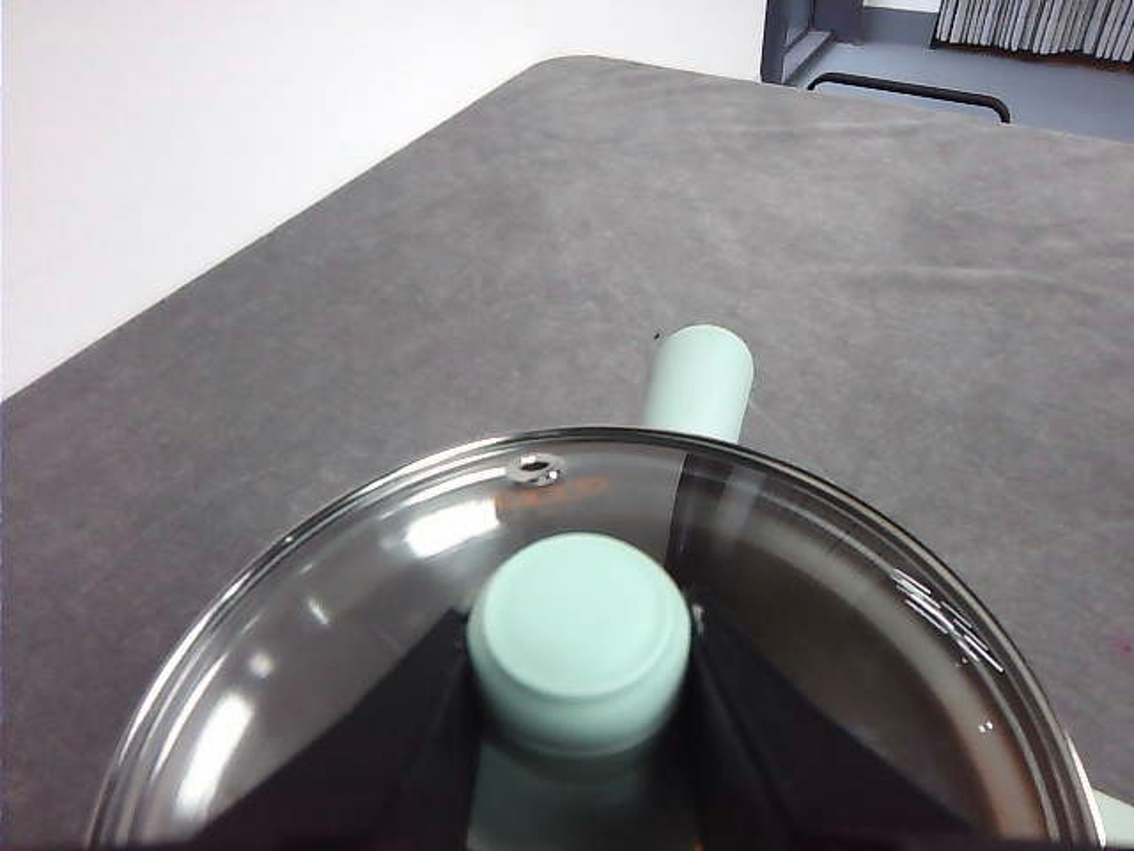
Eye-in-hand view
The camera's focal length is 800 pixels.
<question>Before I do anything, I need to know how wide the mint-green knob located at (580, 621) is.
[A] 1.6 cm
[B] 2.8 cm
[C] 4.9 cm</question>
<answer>B</answer>
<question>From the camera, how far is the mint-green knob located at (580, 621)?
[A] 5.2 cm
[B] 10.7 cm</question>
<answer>B</answer>
